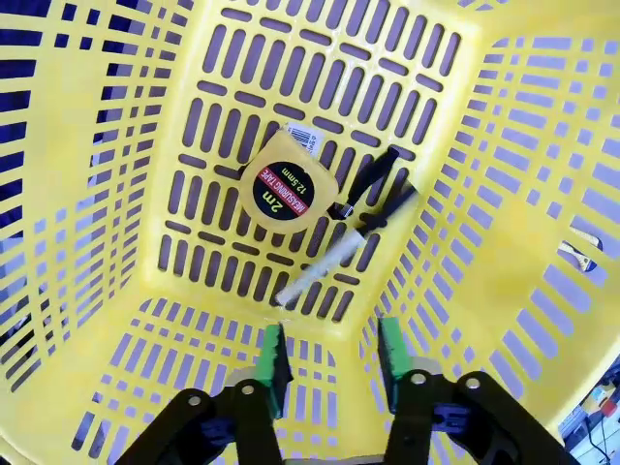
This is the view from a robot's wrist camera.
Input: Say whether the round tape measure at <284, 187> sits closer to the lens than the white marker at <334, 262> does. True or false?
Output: True
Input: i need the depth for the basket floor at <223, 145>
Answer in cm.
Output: Somewhere near 23.3 cm.
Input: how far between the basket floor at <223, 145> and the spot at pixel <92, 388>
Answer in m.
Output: 0.187 m
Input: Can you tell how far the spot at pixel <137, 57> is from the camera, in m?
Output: Roughly 0.155 m from the viewpoint.
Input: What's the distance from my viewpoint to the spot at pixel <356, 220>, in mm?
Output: Estimated at 256 mm.
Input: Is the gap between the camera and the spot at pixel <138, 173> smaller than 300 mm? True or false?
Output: True
